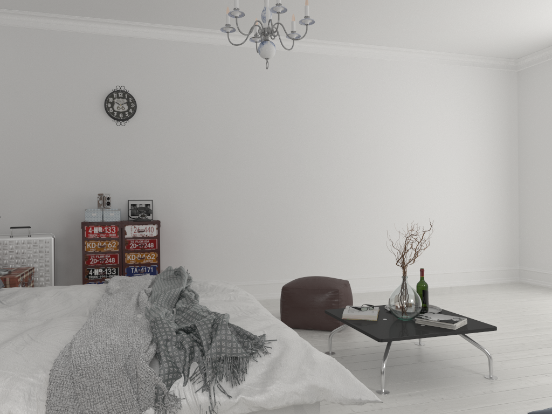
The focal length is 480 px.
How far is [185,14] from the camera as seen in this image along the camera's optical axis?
4846 mm

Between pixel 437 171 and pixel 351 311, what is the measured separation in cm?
356

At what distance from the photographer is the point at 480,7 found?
15.6 ft

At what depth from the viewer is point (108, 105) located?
5005 millimetres

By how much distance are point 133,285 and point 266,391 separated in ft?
4.83

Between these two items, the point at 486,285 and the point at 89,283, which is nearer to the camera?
the point at 89,283

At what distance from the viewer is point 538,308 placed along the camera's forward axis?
16.0 feet

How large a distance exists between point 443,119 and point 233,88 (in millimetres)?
2797

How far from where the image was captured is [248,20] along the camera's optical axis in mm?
5034

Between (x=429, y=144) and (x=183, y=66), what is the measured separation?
3.23 metres

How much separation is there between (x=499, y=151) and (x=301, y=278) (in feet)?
12.5

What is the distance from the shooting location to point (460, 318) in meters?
2.99

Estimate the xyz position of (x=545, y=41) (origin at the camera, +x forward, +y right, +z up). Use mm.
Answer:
(5761, 3251, 1998)

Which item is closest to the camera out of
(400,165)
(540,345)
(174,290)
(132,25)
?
(174,290)

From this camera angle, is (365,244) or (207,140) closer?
(207,140)

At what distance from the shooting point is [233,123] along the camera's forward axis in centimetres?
542

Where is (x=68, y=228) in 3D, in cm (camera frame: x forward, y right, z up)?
(492, -213, -22)

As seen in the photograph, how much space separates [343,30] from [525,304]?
11.7 ft

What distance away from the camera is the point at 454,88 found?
628cm

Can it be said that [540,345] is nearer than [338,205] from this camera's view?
Yes

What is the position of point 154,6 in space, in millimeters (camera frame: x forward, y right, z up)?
(4647, -1176, 1952)

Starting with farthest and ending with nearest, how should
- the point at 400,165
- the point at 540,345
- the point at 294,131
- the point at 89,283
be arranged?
the point at 400,165
the point at 294,131
the point at 89,283
the point at 540,345

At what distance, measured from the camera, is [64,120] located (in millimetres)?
4911
